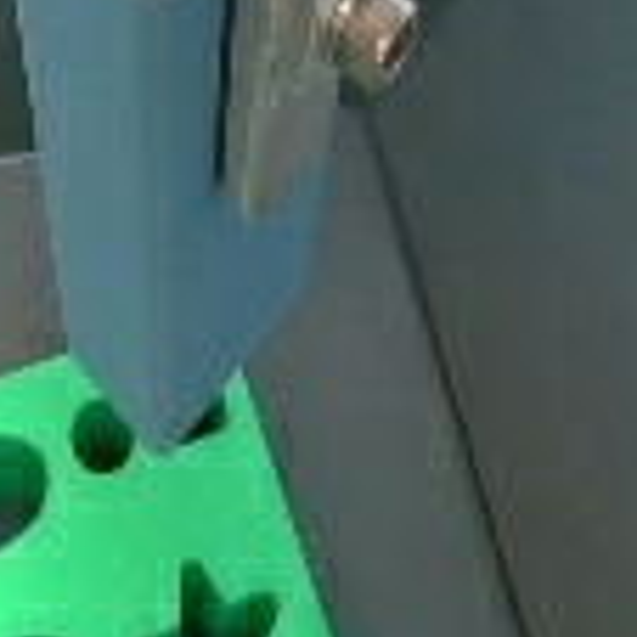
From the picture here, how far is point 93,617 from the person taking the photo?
1.076 feet

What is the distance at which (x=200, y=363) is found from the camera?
179 millimetres

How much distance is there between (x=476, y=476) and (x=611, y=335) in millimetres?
78

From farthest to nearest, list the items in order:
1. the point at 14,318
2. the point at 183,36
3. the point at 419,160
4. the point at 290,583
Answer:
the point at 419,160 → the point at 14,318 → the point at 290,583 → the point at 183,36

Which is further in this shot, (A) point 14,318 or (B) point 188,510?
(A) point 14,318

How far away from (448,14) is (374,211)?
9.1 cm

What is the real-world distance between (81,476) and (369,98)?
0.848 ft

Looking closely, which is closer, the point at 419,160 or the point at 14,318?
the point at 14,318

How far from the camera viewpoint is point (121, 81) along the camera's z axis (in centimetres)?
12.4

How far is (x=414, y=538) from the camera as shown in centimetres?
42.2

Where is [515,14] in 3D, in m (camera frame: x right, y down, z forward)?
(0.099, -0.118, 0.472)

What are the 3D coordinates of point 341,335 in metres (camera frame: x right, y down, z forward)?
(0.010, 0.006, 0.459)

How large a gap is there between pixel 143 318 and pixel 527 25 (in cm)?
35.3

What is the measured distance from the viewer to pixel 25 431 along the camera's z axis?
351 mm

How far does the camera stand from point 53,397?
14.18 inches

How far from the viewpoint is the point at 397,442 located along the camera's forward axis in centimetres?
44.1

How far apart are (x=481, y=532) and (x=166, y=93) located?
335 mm

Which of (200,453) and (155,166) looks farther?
(200,453)

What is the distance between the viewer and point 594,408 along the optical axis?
40.9cm

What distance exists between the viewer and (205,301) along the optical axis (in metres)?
0.167

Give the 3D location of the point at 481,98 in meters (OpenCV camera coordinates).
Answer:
(0.082, -0.086, 0.475)

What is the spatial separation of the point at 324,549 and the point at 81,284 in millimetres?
259

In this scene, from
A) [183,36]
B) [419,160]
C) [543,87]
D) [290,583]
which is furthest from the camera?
[419,160]
